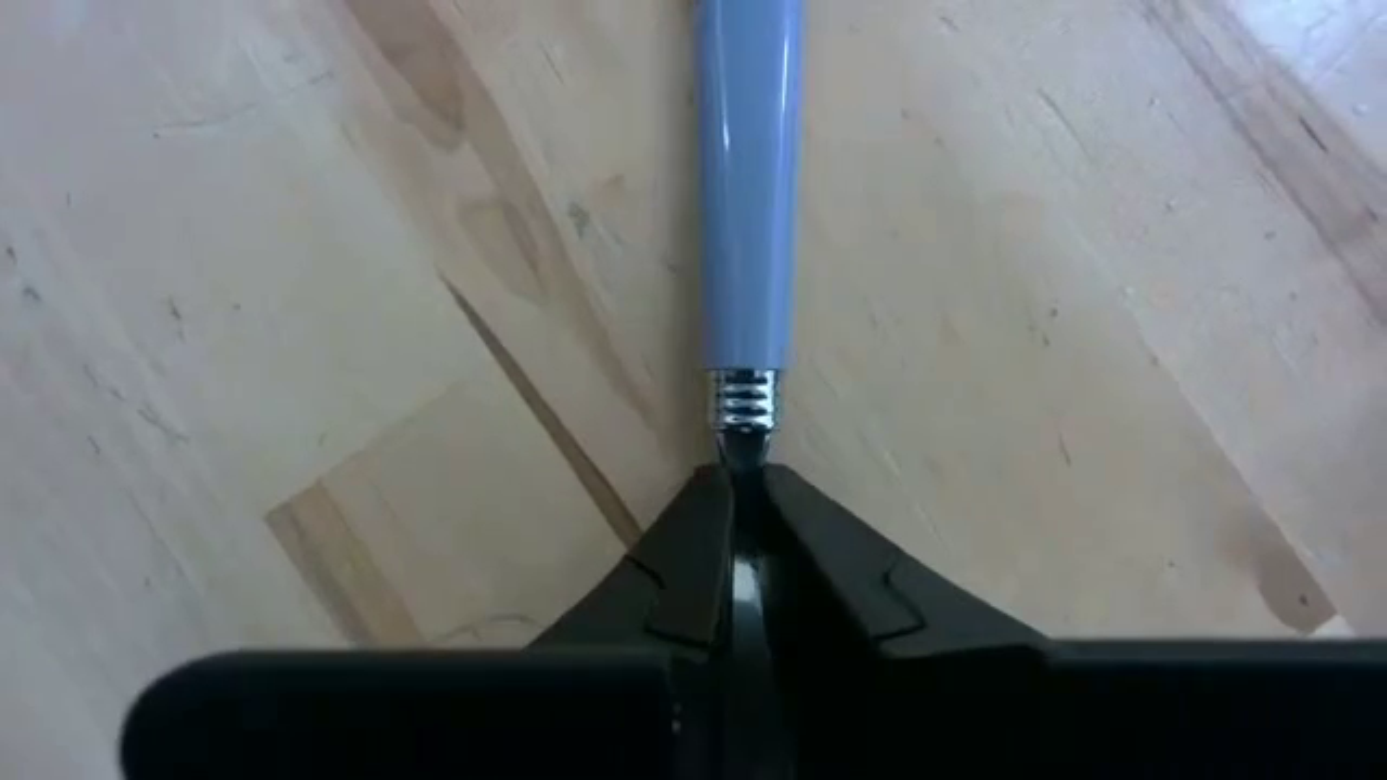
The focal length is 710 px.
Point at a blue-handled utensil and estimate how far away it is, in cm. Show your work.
Pixel: (746, 196)
Endpoints: (701, 232), (794, 232)
Apparent size = 794 - 701 = 93 px
True size ≈ 1.4 cm
Distance = focal length · true size / apparent size = 710 · 1.4 / 93 = 10.7 cm
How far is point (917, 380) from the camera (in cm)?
10.7
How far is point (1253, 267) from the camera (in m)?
0.113
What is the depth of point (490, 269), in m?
0.109
